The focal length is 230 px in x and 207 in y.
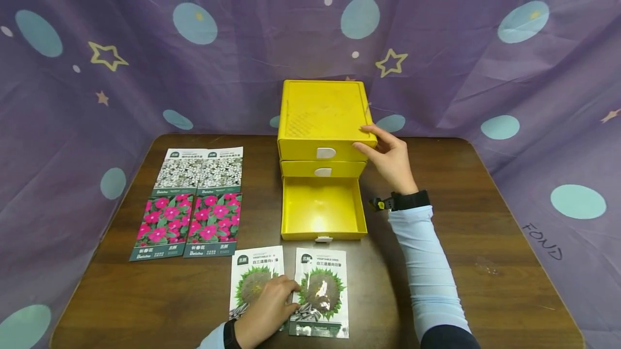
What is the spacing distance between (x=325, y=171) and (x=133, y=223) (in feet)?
1.577

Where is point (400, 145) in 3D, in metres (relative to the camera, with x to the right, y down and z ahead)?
(0.171, -0.058, 0.412)

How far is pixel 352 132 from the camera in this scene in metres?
0.441

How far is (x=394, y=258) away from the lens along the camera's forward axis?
516mm

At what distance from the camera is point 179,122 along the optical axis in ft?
2.195

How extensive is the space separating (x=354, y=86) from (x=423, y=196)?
12.06 inches

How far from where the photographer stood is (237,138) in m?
0.710

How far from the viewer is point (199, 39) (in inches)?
17.02

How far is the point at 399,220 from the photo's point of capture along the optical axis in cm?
40.3

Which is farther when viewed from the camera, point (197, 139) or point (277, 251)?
point (197, 139)

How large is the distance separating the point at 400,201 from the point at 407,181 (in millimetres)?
42

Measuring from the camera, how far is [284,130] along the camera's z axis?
437 millimetres

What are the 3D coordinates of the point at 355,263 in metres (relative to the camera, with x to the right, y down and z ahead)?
(0.108, 0.218, 0.500)

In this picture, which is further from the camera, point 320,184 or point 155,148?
point 155,148

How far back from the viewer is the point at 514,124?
2.011 ft

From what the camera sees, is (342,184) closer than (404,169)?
No

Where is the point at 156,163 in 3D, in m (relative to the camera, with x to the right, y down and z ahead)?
(-0.425, -0.034, 0.649)

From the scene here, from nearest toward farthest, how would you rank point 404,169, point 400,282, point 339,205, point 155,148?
point 404,169
point 400,282
point 339,205
point 155,148

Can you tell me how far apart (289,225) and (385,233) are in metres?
0.235

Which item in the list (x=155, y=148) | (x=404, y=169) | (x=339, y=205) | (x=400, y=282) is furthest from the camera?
(x=155, y=148)

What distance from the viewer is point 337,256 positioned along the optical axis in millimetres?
506

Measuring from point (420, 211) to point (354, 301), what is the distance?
0.246m

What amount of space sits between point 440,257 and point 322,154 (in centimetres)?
28.6
